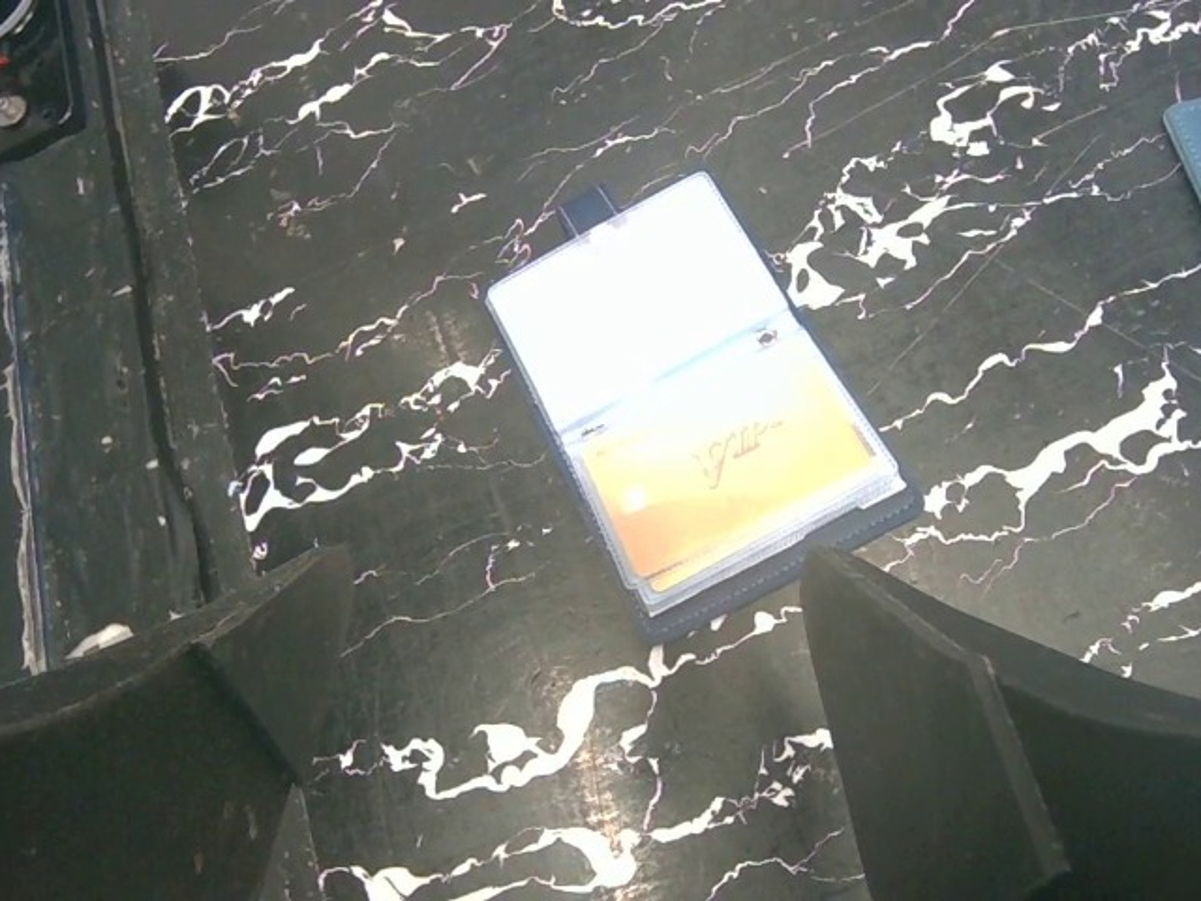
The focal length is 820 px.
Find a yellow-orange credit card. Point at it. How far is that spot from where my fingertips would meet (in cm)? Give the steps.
Where the fingertips would meet: pixel (574, 563), depth ≈ 14.9 cm
Yellow-orange credit card: pixel (730, 464), depth ≈ 27.5 cm
Ahead = object depth - fingertip depth = 27.5 - 14.9 = 12.6 cm
Right of the fingertips ≈ 5.1 cm
Down from the fingertips ≈ -1.7 cm
Total distance = √(ahead² + right² + down²) = √(12.6² + 5.1² + (-1.7)²) = 13.7 cm
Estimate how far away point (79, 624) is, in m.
0.337
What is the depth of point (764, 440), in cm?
27.5
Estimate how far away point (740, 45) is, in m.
0.340
